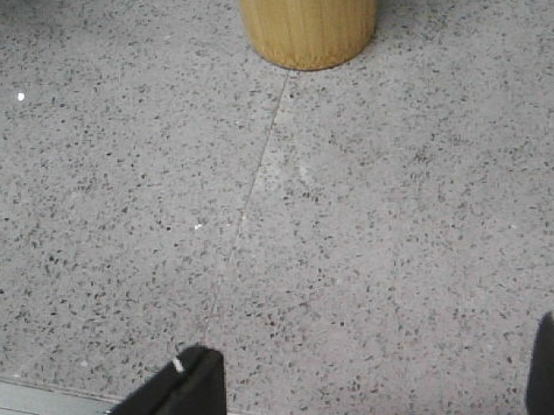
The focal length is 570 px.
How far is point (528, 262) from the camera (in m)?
0.275
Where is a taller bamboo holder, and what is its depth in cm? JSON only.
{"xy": [308, 8], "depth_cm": 29.5}
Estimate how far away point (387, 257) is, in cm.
27.9
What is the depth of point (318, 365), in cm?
25.5
